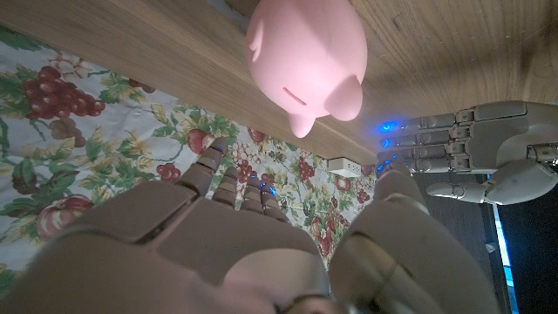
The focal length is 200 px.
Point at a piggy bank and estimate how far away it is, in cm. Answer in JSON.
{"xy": [307, 51], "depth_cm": 16.6}
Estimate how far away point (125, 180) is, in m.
0.356
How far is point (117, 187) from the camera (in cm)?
34.8
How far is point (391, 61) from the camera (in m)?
0.297
